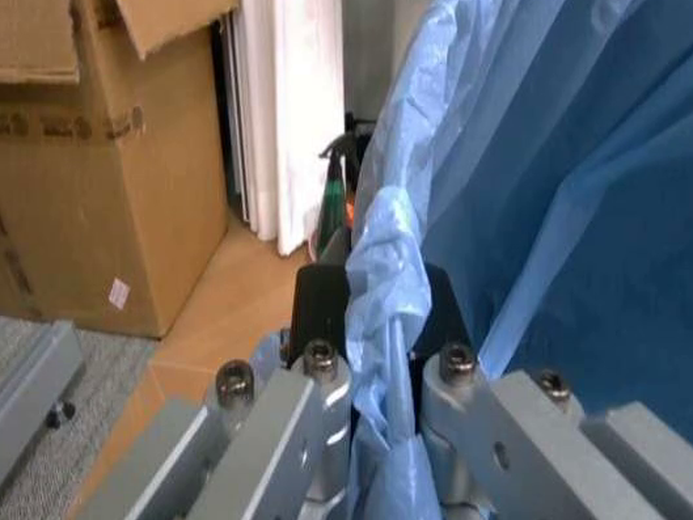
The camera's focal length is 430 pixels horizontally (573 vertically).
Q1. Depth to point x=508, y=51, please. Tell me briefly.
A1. 5.9 inches, roughly.

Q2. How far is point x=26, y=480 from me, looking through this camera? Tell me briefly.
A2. About 23.2 inches from the camera.

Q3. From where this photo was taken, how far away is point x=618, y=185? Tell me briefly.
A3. 7.8 inches, roughly.

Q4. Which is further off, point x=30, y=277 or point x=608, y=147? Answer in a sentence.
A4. Point x=30, y=277 is farther.

